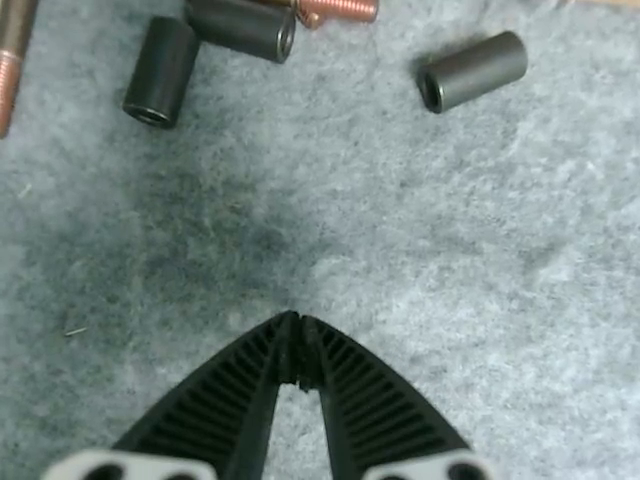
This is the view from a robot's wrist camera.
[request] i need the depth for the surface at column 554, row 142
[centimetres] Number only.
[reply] 16.6
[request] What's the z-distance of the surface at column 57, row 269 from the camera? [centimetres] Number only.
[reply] 15.5
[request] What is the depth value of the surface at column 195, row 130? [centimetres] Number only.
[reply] 16.3
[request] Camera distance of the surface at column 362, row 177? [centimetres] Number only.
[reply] 16.2
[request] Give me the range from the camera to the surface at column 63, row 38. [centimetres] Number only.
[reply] 16.7
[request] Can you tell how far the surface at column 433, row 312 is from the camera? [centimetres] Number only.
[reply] 15.5
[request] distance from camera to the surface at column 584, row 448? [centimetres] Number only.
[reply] 15.1
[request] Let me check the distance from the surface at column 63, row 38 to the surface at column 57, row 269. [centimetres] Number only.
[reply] 8.6
